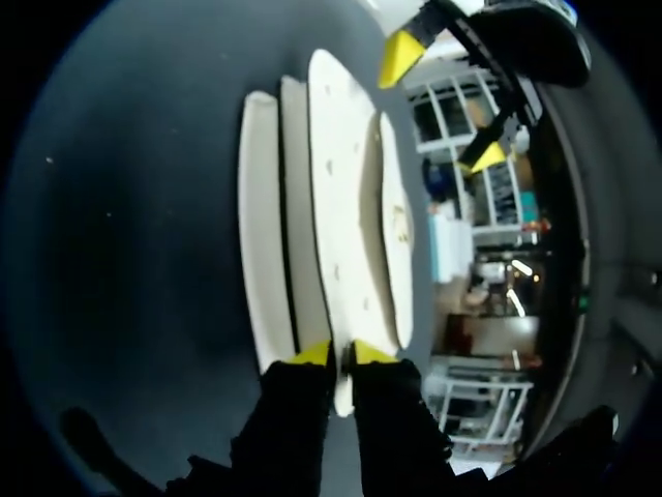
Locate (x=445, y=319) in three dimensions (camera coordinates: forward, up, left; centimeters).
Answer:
(387.8, -122.5, -205.6)

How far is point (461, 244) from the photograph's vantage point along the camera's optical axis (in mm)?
1527

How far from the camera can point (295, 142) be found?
0.463ft

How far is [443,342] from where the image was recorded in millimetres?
3803

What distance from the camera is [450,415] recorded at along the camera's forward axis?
2.632 m

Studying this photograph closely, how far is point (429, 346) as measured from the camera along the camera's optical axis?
46.4cm

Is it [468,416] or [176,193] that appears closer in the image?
[176,193]

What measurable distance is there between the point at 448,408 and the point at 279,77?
4.094 metres

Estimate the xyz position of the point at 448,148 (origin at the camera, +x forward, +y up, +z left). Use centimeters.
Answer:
(242.7, 145.2, -143.2)

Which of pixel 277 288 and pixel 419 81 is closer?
pixel 277 288

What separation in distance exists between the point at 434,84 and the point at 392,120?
3.643 m

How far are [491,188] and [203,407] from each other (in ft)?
9.409

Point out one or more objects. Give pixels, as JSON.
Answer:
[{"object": "bag", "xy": [336, 207]}]

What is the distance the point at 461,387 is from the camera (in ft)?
8.266

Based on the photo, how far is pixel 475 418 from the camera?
2.379 metres

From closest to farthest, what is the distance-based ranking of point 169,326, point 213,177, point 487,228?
point 169,326 < point 213,177 < point 487,228

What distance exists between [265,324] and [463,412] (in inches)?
158.02

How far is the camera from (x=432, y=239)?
1577mm
